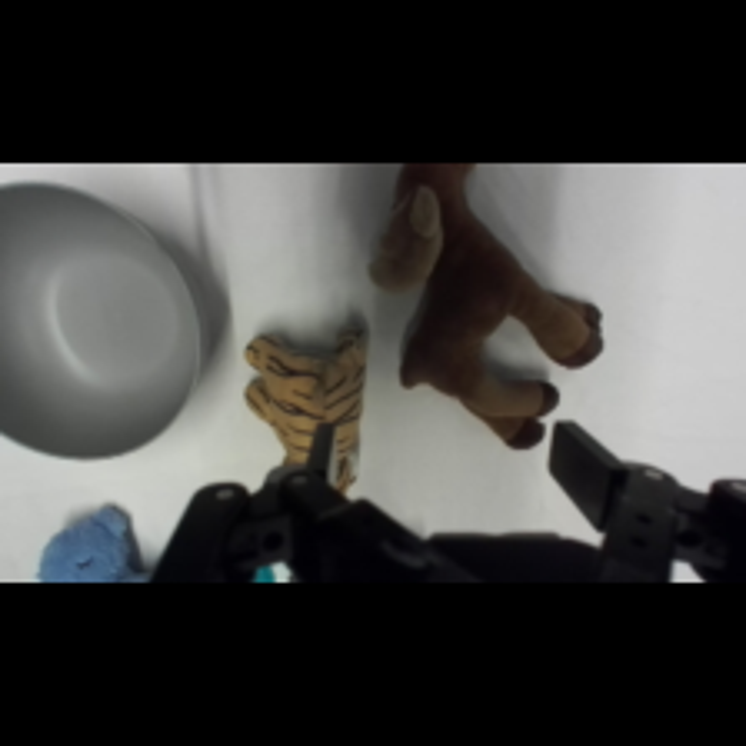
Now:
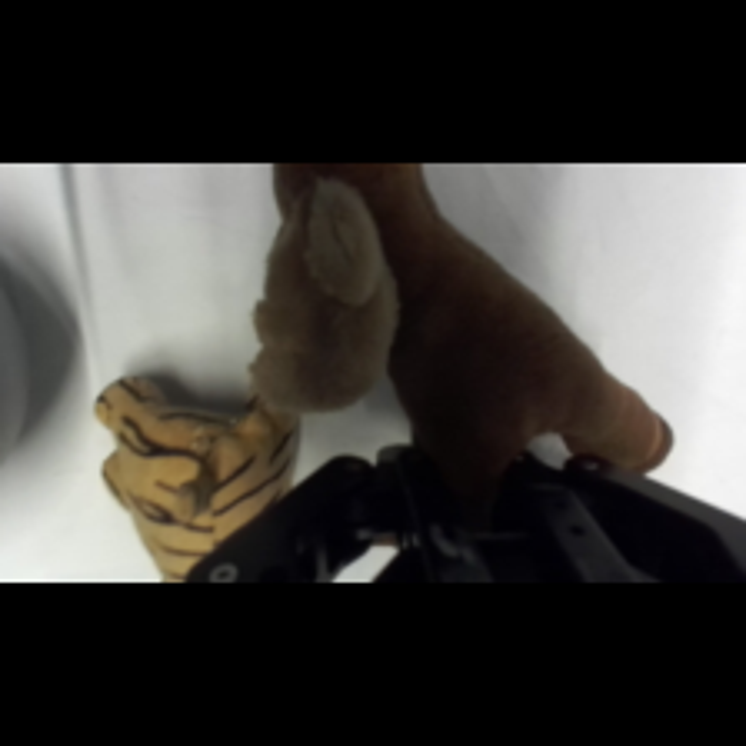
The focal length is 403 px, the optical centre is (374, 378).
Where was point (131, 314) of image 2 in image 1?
[260, 296]
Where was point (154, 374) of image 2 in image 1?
[276, 334]
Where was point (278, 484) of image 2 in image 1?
[357, 396]
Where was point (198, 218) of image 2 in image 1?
[301, 233]
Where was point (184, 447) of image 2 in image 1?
[308, 370]
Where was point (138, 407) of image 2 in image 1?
[277, 350]
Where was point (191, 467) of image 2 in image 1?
[312, 382]
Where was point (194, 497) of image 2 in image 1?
[315, 398]
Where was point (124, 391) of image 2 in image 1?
[265, 341]
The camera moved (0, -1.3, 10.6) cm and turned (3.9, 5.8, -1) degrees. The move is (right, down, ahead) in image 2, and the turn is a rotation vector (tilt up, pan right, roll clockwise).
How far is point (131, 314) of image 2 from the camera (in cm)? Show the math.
In image 1: (260, 296)
Lens distortion: small
With the camera's turn undone = (260, 296) rotated by (-3.9, -5.8, 1) degrees = (217, 320)
Parallax in x = 217 - 131 = 86 px
Pixels from centre = 217 - 374 = -157 px
Depth = (focal length * move right - pixels from centre * move ahead) / parallax = (403 * 0 - (-157) * 10.6) / 86 = (0 - (-1664.2)) / 86 = 1664.2 / 86 = 19.4 cm
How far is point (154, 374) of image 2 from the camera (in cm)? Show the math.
In image 1: (276, 334)
Lens distortion: small
With the camera's turn undone = (276, 334) rotated by (-3.9, -5.8, 1) degrees = (233, 359)
Parallax in x = 233 - 154 = 79 px
Pixels from centre = 233 - 374 = -141 px
Depth = (focal length * move right - pixels from centre * move ahead) / parallax = (403 * 0 - (-141) * 10.6) / 79 = (0 - (-1494.6)) / 79 = 1494.6 / 79 = 18.9 cm
